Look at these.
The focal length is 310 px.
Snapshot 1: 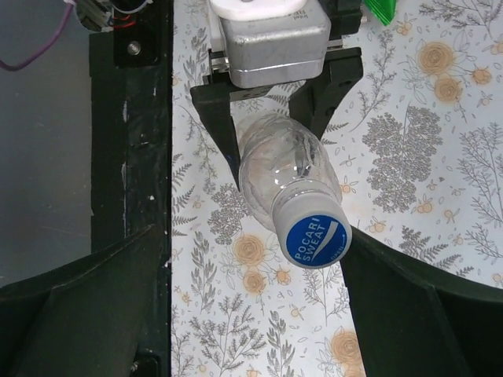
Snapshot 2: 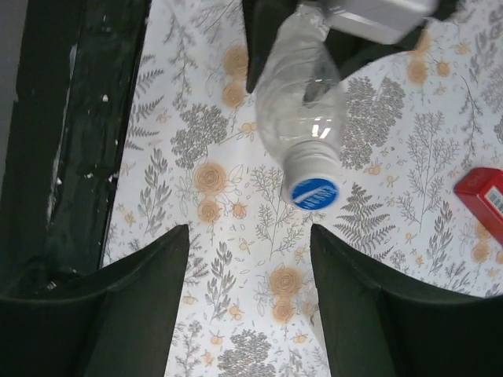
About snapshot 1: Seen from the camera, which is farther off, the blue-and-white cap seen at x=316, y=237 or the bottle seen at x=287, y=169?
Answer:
the bottle
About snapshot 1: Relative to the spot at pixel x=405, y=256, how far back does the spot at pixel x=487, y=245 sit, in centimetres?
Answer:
25.0 cm
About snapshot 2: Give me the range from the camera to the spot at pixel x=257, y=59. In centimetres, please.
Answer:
23.5 cm
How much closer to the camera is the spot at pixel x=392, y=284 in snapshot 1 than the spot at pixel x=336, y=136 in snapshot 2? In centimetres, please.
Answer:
9.0 cm
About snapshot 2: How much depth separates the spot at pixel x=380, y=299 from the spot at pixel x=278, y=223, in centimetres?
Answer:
33.8 cm
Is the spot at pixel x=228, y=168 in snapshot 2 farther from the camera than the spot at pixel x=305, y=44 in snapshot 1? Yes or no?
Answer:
yes
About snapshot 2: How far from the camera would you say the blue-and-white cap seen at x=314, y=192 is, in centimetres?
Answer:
15.8 cm
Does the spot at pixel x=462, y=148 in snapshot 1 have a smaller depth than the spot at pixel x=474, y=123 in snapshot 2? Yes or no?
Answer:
yes
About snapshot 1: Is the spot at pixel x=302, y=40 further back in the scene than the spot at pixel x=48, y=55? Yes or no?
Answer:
no
